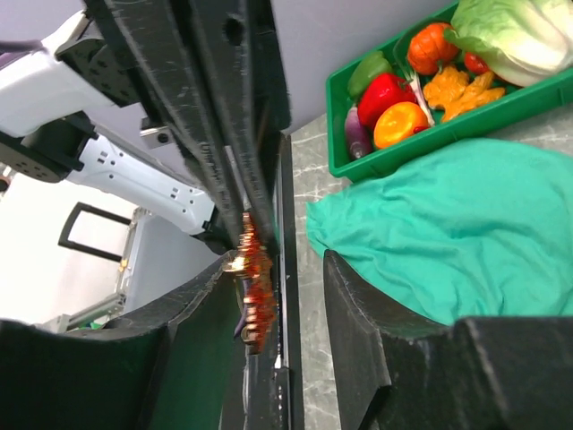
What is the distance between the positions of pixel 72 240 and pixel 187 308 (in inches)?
58.28

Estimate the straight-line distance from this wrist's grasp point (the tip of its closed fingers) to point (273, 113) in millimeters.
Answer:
76

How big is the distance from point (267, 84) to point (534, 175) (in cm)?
37.4

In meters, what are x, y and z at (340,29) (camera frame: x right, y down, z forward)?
(0.084, -0.328, 0.624)

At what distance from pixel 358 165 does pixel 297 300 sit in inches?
9.21

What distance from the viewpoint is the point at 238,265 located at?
118mm

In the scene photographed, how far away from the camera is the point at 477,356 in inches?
1.24

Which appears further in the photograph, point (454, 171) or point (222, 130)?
point (454, 171)

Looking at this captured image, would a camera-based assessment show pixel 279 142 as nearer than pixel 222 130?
No

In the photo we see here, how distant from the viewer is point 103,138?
459 mm

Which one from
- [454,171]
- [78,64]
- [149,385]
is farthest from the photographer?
[454,171]

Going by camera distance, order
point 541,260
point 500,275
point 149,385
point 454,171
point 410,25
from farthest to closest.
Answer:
1. point 410,25
2. point 454,171
3. point 500,275
4. point 541,260
5. point 149,385

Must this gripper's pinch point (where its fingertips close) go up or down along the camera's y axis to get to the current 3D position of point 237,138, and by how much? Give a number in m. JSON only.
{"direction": "up", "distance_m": 0.045}

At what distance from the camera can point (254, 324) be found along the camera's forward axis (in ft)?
0.374

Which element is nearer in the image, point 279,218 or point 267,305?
point 267,305

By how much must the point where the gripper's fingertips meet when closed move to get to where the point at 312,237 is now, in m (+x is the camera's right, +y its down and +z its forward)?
(0.036, 0.023, 0.437)

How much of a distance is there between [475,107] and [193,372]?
52.1cm

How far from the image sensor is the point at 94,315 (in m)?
0.937

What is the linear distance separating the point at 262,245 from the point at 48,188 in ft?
8.632

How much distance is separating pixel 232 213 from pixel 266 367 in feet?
1.569

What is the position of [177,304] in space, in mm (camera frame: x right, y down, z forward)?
(-29, 23, 88)

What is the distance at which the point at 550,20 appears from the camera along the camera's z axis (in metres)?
0.393

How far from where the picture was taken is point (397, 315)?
78 mm

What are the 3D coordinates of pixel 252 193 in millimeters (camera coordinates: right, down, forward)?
(-15, -7, 127)

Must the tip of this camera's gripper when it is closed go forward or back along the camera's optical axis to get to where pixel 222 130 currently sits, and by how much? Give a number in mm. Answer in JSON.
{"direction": "back", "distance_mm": 19}

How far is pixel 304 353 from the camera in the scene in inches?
20.27

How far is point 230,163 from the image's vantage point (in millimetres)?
130
